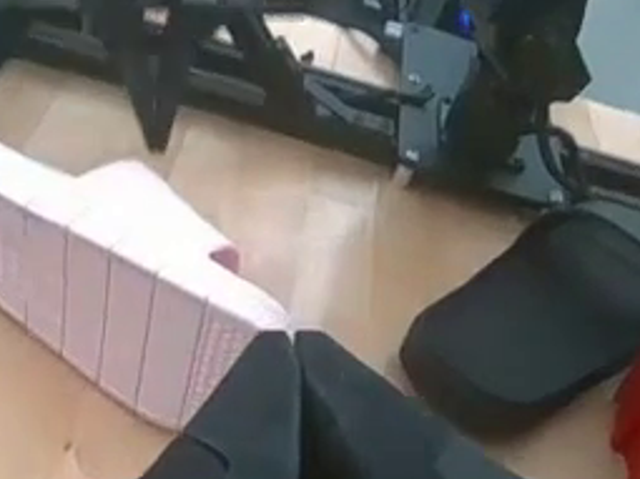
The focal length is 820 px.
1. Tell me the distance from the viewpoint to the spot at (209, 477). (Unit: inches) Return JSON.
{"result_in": 2.6}
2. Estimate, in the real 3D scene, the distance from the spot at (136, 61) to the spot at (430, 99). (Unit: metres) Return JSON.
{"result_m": 0.298}
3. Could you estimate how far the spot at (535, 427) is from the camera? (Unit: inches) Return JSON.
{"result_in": 18.0}
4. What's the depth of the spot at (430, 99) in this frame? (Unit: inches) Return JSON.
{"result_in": 25.2}
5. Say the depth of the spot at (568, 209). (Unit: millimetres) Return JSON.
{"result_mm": 555}
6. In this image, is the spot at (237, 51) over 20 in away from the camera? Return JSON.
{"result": true}
